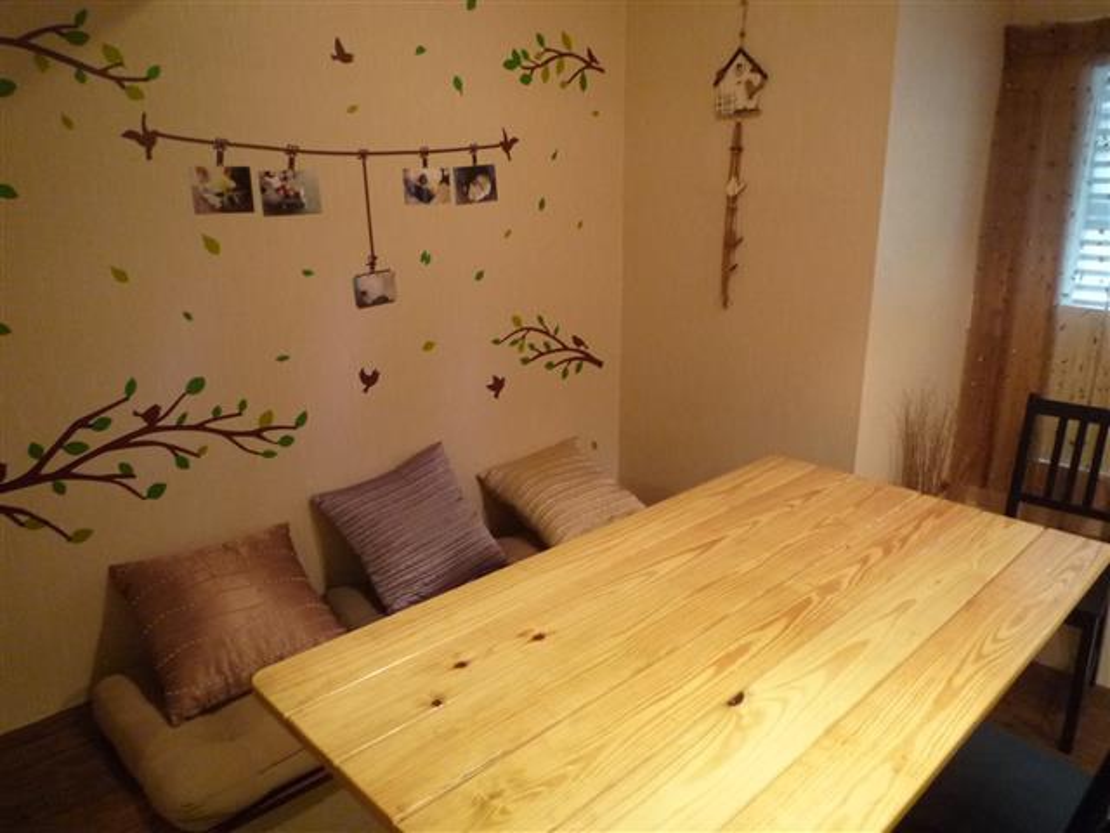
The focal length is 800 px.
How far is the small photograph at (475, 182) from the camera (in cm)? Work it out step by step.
Edges: (453, 184), (497, 184)
Actual size ~ 13.1 cm
Size in the image = 497 - 453 = 44 px
Distance = focal length * actual size / size in the image = 800 * 13.1 / 44 = 238.2 cm
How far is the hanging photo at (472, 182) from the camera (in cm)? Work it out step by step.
Edges: (453, 184), (497, 184)
Actual size ~ 13.1 cm
Size in the image = 497 - 453 = 44 px
Distance = focal length * actual size / size in the image = 800 * 13.1 / 44 = 238.2 cm
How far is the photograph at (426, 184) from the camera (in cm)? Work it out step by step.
Edges: (402, 186), (451, 186)
Actual size ~ 13.8 cm
Size in the image = 451 - 402 = 49 px
Distance = focal length * actual size / size in the image = 800 * 13.8 / 49 = 225.3 cm
